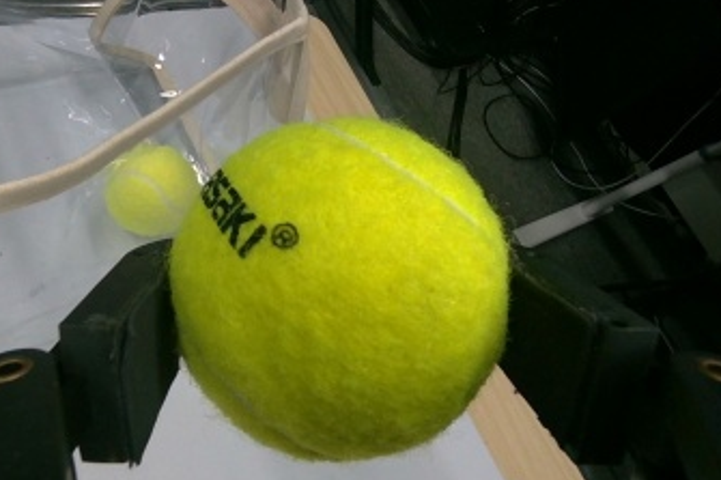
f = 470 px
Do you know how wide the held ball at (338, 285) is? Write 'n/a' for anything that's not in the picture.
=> ~0.057 m.
